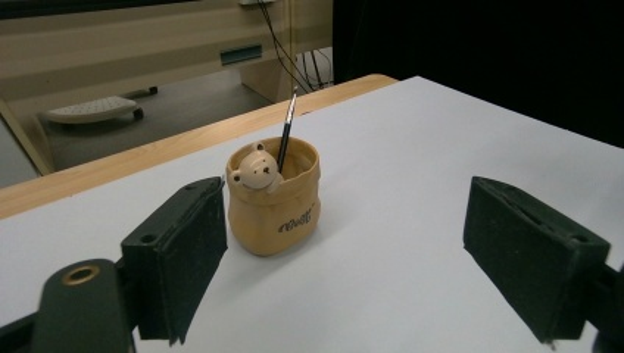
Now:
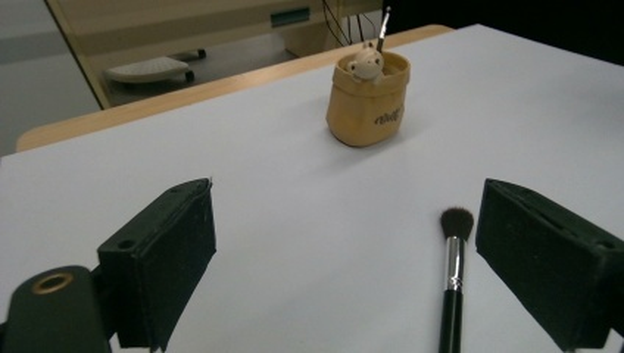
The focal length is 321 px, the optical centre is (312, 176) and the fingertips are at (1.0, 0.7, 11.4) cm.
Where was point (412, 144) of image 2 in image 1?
[331, 246]
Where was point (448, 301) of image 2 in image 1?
out of view
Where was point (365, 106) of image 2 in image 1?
[264, 215]
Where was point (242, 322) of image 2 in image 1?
out of view
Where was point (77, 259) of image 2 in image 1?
out of view
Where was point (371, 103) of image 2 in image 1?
[271, 211]
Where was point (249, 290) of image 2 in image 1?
out of view
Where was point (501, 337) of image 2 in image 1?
out of view
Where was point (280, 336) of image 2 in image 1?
out of view
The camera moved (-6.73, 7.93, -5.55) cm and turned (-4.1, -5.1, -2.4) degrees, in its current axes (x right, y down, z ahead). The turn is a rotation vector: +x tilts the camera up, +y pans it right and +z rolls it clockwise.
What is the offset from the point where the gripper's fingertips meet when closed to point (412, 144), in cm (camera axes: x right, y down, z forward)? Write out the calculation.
Same point in image 1: (331, 246)
Lens distortion: small
Without the rotation = (331, 246) rotated by (4.1, 5.1, 2.4) degrees = (357, 224)
Disparity in y = 224 − 144 = 80 px
Pixels from centre = 224 − 176 = 48 px
Depth = (focal length × move down − pixels from centre × move ahead) / disparity = (321 × 7.93 − 48 × (-5.55)) / 80 = (2545.53 − (-266.4)) / 80 = 2811.93 / 80 = 35.1 cm
Right of the camera = (x − centre x) × depth / focal length = (412 − 312) × 35.1 / 321 = 10.9 cm
Down from the camera = (y − centre y) × depth / focal length = (144 − 176) × 35.1 / 321 = -3.5 cm
From the fingertips = (right, down, depth) − fingertips = (10.9, -3.5, 35.1) − (1.0, 0.7, 11.4) = (9.9, -4.2, 23.7) cm
If I closed now, would that point be between the fingertips? no
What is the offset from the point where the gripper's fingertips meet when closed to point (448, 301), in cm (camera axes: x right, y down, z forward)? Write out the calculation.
Same point in image 1: out of view, so can't triangulate
Depth ≈ 20.6 cm
Right of the camera = (x − centre x) × depth / focal length = (448 − 312) × 20.6 / 321 = 8.7 cm
Down from the camera = (y − centre y) × depth / focal length = (301 − 176) × 20.6 / 321 = 8.0 cm
From the fingertips = (right, down, depth) − fingertips = (8.7, 8.0, 20.6) − (1.0, 0.7, 11.4) = (7.7, 7.3, 9.2) cm
If I closed now, would that point be between the fingertips? no
